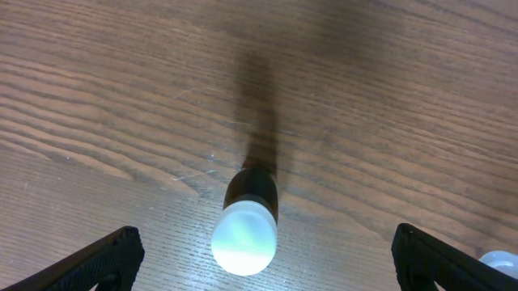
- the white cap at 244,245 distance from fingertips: 2.1 centimeters
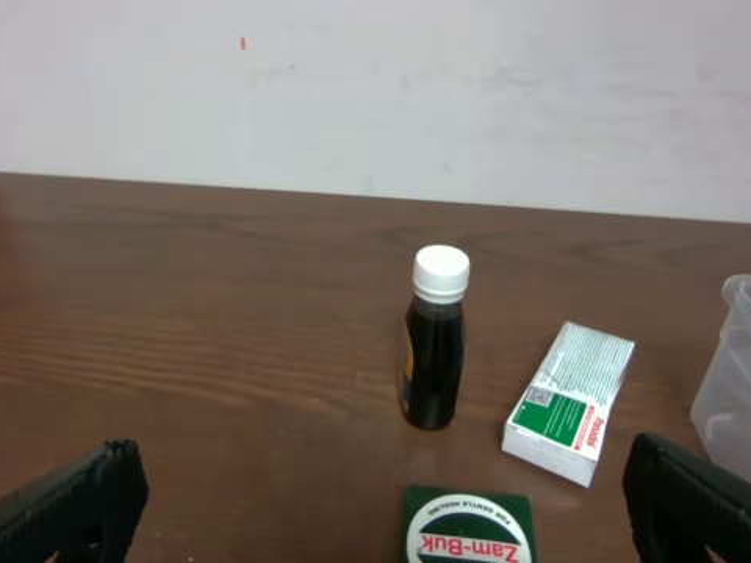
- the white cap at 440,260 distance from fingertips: 18.3 centimeters
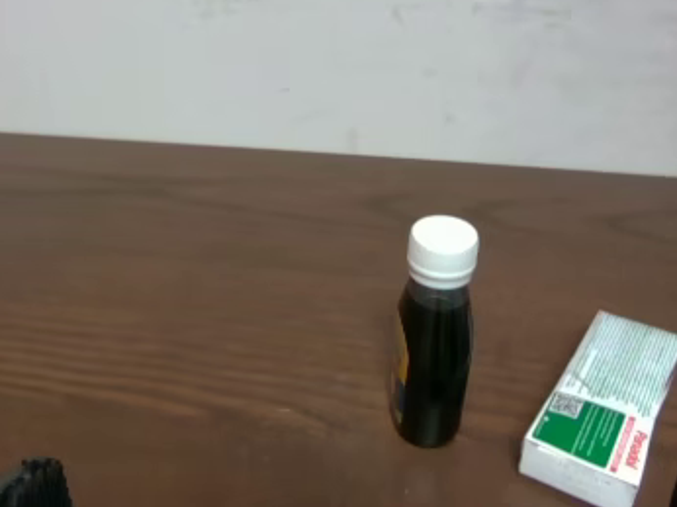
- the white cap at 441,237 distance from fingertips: 18.1 centimeters
